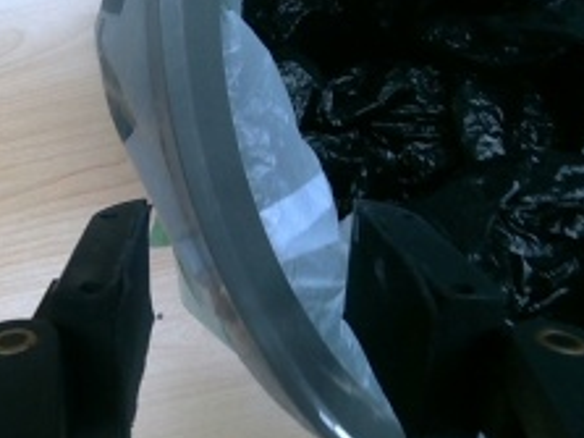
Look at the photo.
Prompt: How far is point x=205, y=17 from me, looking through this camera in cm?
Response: 8.6 cm

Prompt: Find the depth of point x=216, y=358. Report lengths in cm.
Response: 40.3 cm

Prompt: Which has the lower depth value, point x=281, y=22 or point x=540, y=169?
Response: Point x=540, y=169

